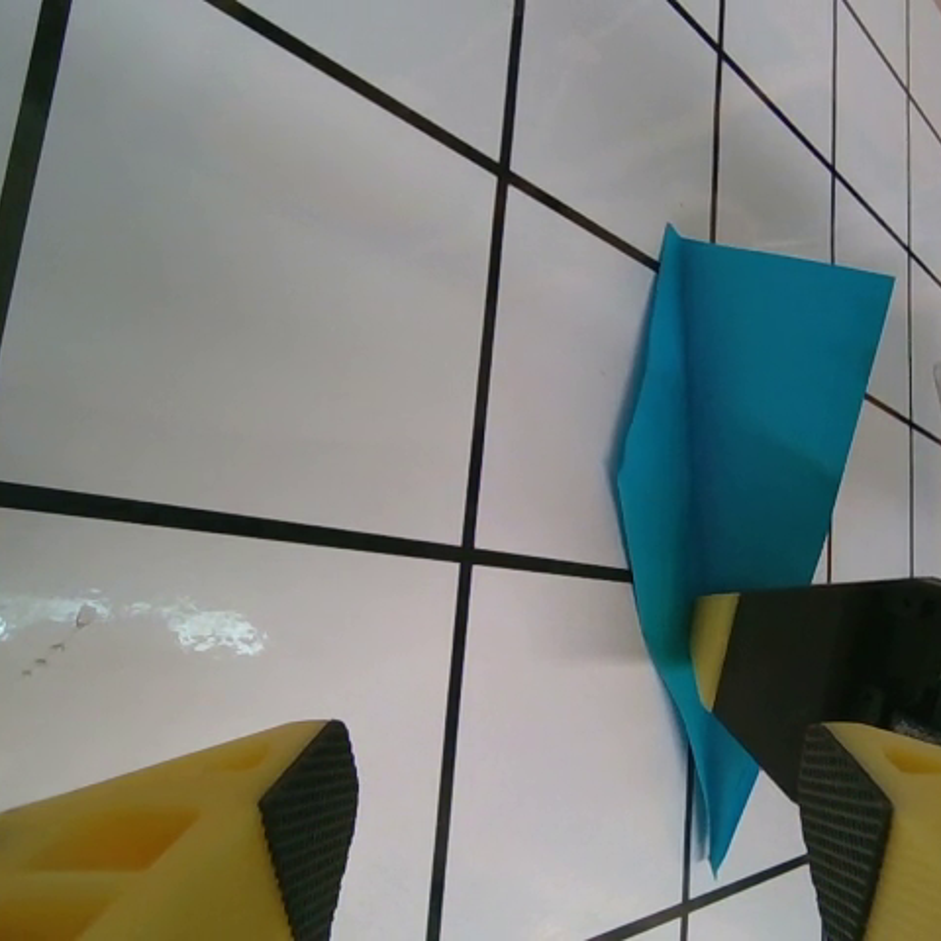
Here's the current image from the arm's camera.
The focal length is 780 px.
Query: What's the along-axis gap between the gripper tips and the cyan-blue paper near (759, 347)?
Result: It's 17.3 centimetres.
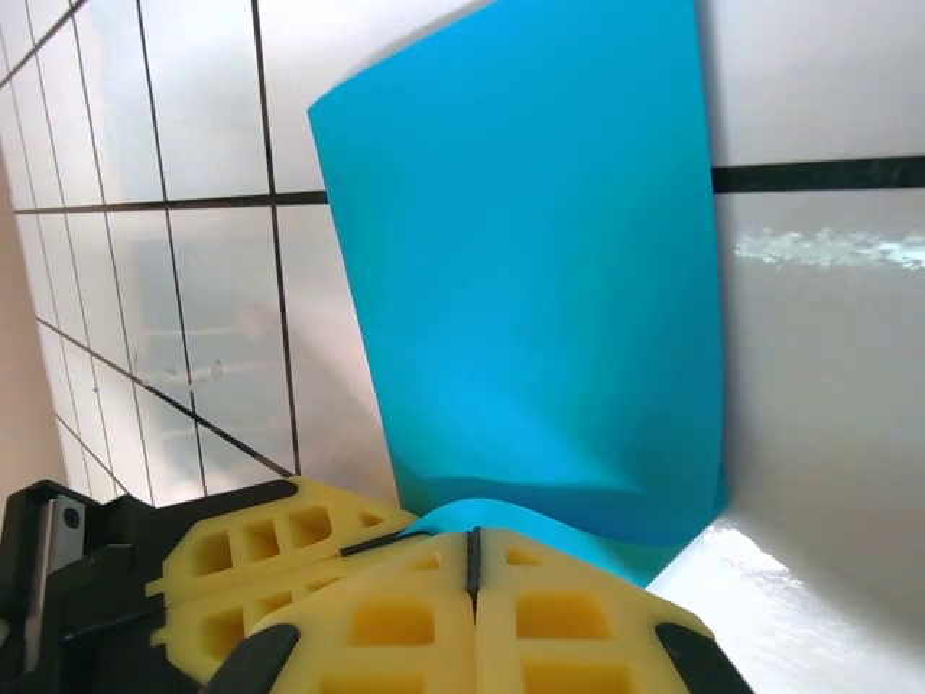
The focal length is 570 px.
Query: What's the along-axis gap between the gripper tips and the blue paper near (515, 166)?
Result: It's 4.9 centimetres.
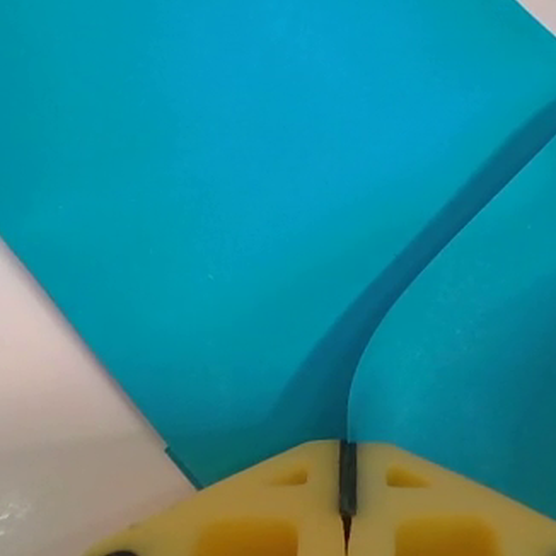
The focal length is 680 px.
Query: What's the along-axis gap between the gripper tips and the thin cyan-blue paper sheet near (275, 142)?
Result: It's 3.2 centimetres.
